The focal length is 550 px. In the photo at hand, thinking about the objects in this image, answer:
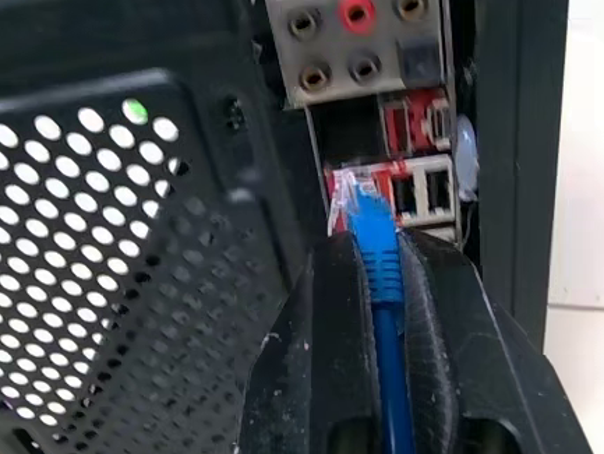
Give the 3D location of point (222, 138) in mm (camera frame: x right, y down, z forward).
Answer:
(-18, -21, 129)

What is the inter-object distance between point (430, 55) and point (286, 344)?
0.077m

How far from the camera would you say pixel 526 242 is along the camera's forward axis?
143mm

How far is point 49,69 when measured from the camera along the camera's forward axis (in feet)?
0.387

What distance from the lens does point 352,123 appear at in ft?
0.433

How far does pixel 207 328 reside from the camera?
0.547 ft

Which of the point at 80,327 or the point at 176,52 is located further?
the point at 80,327

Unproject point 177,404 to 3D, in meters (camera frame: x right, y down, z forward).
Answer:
(-0.041, 0.059, 0.188)

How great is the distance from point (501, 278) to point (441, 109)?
0.053m

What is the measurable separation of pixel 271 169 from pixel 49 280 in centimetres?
7.1

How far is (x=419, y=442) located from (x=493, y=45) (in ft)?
0.273

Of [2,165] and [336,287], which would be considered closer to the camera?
[336,287]

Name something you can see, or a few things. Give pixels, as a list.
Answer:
- blue ethernet cable (361, 214)

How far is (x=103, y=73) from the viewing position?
119 mm

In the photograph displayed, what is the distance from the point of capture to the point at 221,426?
0.639 ft

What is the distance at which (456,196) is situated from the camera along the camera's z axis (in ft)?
0.453

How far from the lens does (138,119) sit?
0.411 feet
